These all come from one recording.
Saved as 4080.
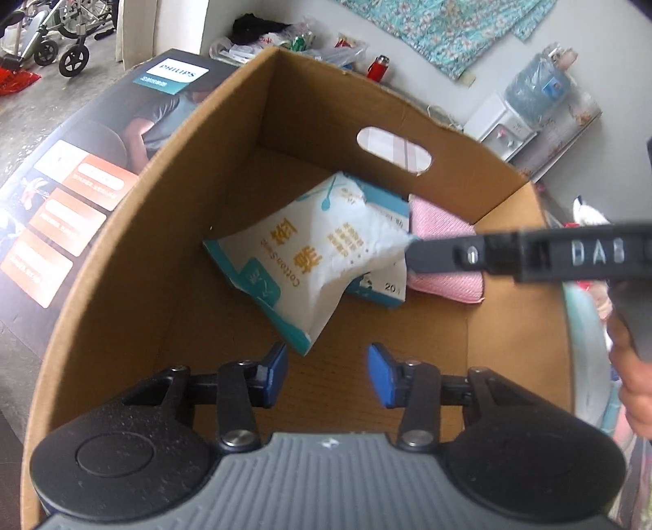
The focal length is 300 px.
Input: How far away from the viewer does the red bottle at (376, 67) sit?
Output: ~1371 millimeters
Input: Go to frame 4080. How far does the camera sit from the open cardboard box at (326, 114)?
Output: ~269 millimeters
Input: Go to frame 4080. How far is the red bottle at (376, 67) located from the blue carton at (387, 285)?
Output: ~1639 millimeters
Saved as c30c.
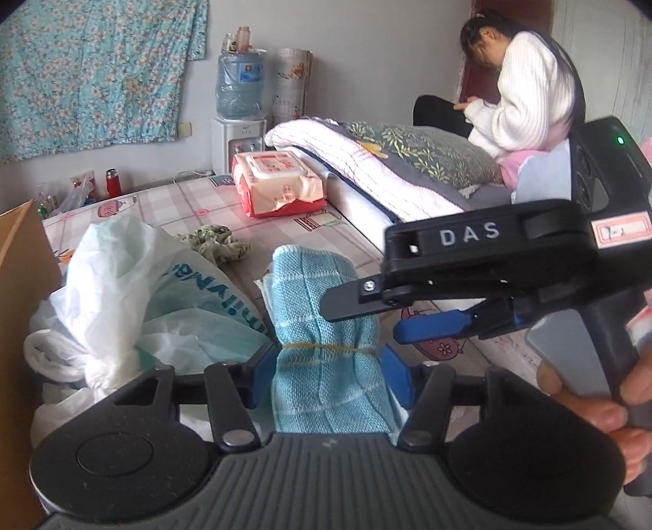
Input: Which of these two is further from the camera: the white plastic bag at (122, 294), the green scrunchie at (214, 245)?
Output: the green scrunchie
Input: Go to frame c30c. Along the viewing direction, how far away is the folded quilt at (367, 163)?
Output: ~440 millimeters
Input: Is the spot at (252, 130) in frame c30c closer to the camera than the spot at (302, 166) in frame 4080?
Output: no
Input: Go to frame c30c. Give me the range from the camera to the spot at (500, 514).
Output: ~35 millimeters
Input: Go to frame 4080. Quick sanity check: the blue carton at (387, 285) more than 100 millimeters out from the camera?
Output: yes
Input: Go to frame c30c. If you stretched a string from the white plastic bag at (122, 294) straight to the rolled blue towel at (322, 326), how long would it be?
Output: ~124 millimeters
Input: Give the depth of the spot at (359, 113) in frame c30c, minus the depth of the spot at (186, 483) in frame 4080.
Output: 1983 millimeters
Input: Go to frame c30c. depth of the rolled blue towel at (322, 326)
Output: ~182 millimeters
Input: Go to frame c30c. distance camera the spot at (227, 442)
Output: ~58 millimeters
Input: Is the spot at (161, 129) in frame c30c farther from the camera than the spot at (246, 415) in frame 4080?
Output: yes
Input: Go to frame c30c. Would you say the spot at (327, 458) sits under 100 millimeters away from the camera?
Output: yes
